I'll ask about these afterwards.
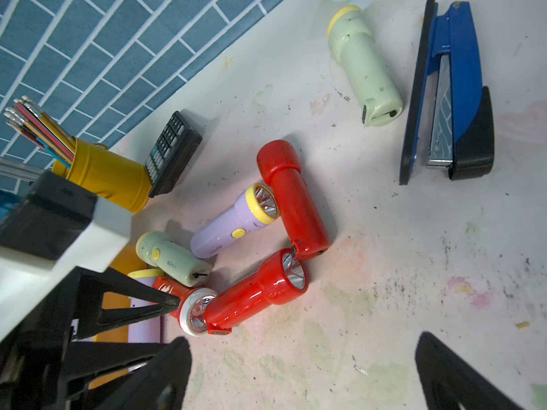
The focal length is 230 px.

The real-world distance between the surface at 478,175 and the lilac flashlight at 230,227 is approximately 23.9 cm.
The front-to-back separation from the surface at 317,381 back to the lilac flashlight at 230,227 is 6.9 cm.
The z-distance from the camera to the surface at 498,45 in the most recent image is 18.6 cm.
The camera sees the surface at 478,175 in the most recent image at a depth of 16.2 cm.
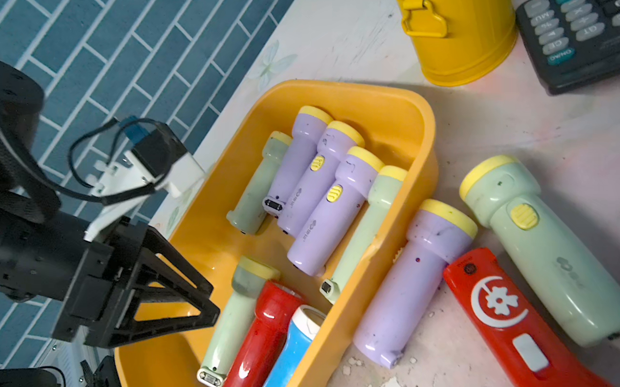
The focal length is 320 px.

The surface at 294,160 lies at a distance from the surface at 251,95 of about 27.5 cm.
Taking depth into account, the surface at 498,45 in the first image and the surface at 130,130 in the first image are 73.6 cm apart.
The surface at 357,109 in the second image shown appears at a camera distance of 33.5 cm.
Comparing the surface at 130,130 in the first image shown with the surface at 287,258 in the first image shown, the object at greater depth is the surface at 130,130 in the first image shown.
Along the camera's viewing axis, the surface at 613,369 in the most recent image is 18.4 cm out.
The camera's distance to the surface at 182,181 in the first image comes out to 42.2 cm.
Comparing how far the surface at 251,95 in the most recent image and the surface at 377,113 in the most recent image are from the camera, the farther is the surface at 251,95 in the most recent image.
